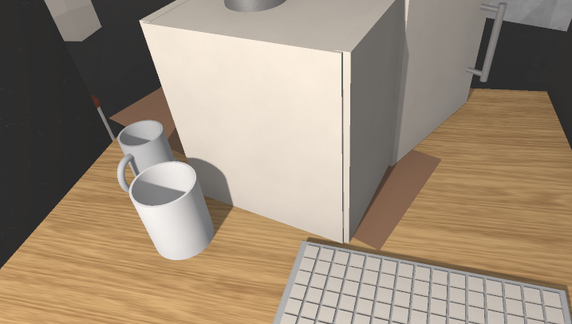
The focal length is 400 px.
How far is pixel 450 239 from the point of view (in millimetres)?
510

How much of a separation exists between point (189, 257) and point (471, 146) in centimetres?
46.4

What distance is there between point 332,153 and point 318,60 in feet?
0.349

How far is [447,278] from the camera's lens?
45.0cm

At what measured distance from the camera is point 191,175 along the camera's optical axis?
0.520 metres

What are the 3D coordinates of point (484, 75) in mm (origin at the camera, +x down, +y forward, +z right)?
(-139, 642, 319)

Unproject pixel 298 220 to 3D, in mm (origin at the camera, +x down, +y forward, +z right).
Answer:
(78, 536, 17)

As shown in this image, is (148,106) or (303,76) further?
(148,106)

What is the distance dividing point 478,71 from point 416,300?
406mm

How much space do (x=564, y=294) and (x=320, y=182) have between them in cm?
29.0

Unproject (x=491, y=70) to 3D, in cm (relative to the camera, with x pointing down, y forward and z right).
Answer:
(-57.9, 253.5, 130.5)

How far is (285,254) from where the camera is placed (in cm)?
51.9

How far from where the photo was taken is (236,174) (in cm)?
53.9

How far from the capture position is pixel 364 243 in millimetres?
519

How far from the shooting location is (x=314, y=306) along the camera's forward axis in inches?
17.36

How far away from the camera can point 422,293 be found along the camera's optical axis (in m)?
0.440

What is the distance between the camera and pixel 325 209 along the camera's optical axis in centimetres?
49.4

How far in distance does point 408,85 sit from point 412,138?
112 millimetres

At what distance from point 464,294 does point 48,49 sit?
94.2 centimetres
